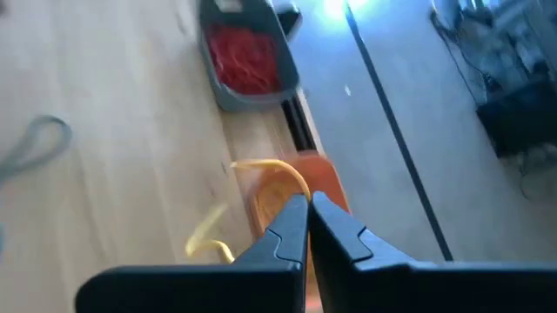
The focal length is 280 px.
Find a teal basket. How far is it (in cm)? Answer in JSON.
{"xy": [250, 14], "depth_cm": 38.8}
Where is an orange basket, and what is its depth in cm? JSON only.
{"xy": [277, 186], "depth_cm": 35.7}
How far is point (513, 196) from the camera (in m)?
2.176
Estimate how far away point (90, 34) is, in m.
0.325
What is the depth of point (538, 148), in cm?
209.3
